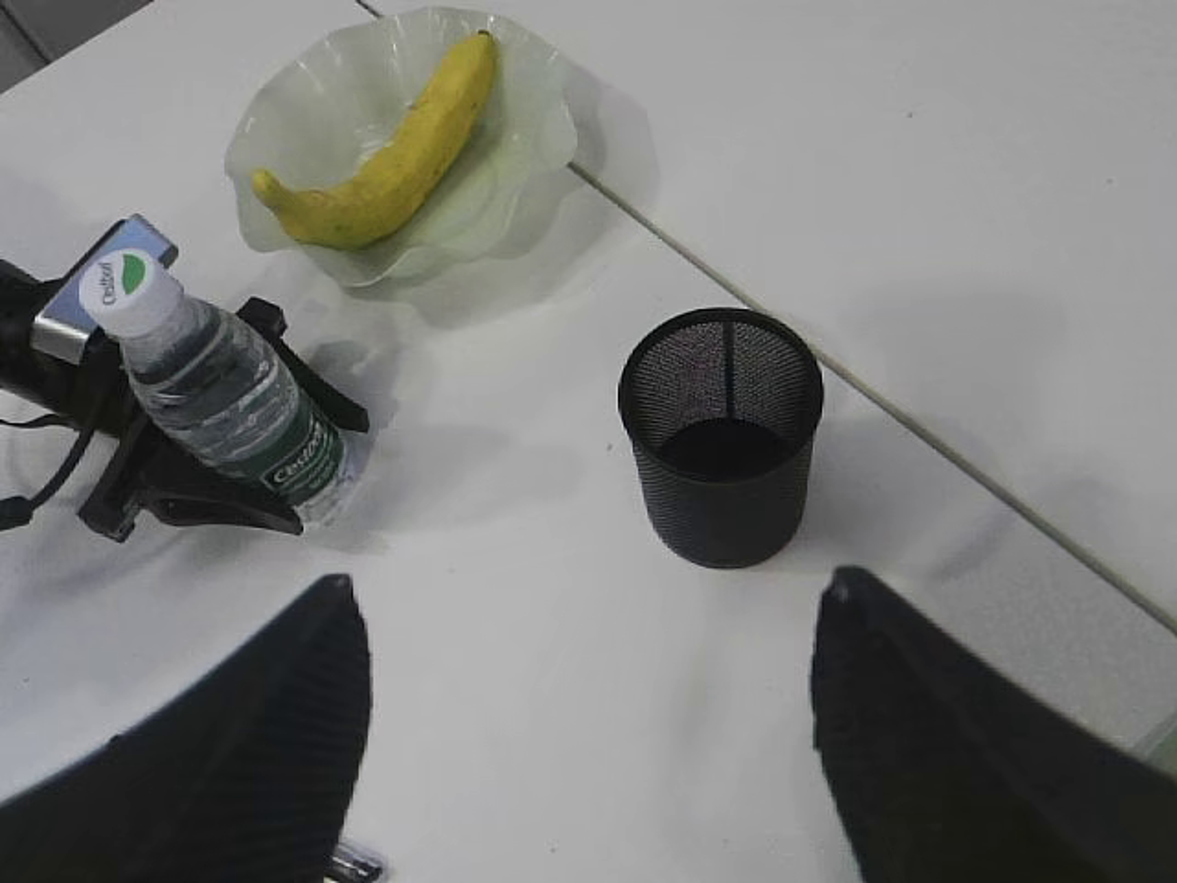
Operator: the bottle broader than 2.8 centimetres
Robot: yes
Operator: Which one is closer to the lens, the bottle or the banana, in this image?
Robot: bottle
